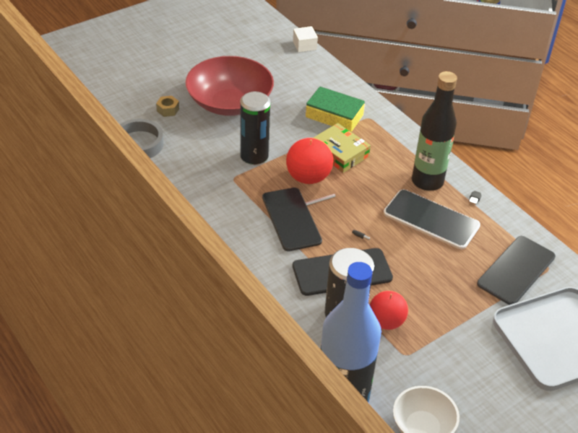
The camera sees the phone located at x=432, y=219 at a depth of 1.61m.
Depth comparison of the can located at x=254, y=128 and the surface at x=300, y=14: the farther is the surface at x=300, y=14.
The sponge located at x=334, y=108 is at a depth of 1.78m.
